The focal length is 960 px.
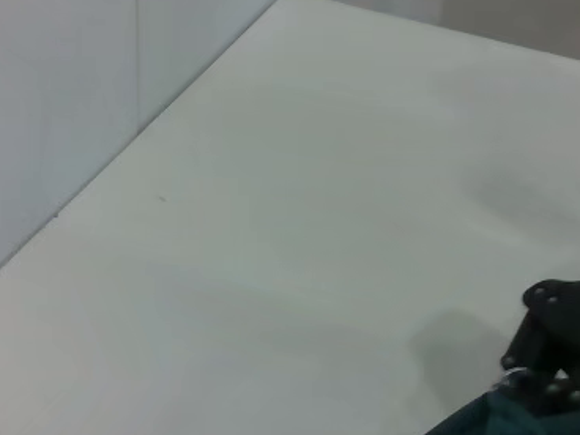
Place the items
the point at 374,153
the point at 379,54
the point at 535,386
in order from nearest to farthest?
the point at 535,386 < the point at 374,153 < the point at 379,54

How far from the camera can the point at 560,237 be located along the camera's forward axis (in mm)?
609

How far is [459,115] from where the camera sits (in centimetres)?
71.0

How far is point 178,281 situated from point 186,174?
10.2 cm

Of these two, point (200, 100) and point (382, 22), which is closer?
point (200, 100)

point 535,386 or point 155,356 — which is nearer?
point 535,386

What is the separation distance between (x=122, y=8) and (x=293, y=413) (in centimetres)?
25.0

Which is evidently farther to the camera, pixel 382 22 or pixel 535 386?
pixel 382 22

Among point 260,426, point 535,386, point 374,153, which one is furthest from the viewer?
point 374,153

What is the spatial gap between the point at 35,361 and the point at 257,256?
147 mm

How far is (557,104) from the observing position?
736mm

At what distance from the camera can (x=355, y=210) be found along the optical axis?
608mm

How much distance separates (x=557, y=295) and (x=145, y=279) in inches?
9.01

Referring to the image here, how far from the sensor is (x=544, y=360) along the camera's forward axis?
15.87 inches

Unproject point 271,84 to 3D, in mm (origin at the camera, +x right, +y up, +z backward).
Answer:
(-14, 99, -717)

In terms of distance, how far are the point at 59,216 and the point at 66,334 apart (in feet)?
0.32

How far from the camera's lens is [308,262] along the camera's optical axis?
22.14 inches

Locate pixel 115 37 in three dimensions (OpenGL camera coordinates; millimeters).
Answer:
(-100, 104, -557)

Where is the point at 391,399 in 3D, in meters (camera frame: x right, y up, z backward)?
(0.052, -0.093, -0.485)

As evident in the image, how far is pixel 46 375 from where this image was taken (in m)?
0.47

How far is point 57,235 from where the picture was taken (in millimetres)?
553

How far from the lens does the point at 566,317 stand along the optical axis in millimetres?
402

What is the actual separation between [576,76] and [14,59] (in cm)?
47.1
